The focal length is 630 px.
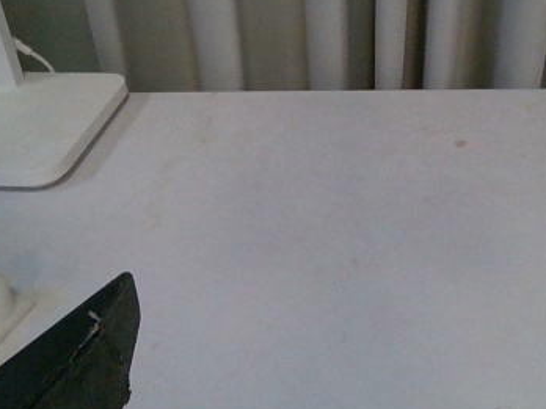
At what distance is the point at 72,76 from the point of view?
0.591m

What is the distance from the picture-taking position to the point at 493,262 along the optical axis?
0.371 meters

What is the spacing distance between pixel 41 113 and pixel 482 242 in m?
0.367

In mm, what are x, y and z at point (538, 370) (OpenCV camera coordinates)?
(132, 83, 306)

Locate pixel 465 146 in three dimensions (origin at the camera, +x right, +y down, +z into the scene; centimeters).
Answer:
(15.3, -4.6, 48.3)

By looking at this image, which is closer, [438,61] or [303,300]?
[303,300]

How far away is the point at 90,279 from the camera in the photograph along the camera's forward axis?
0.389m

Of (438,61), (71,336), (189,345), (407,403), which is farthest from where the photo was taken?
(438,61)

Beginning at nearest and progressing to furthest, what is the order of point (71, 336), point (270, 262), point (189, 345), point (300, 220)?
point (71, 336) < point (189, 345) < point (270, 262) < point (300, 220)

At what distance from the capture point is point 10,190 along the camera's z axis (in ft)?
1.555

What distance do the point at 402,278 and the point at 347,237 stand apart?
0.049 m

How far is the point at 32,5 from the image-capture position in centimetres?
62.6

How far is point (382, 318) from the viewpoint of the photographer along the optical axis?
343 mm

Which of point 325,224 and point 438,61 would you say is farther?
point 438,61

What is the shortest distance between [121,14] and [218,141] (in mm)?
190

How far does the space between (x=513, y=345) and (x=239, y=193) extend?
0.215 metres

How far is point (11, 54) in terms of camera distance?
55.9 cm

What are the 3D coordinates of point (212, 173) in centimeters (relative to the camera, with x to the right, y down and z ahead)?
(-4.5, -2.4, 47.6)

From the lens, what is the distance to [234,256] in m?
0.396

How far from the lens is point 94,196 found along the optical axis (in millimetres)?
461

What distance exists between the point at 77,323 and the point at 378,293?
0.933 feet

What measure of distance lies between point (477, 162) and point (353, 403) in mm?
235

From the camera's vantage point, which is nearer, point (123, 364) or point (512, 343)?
point (123, 364)
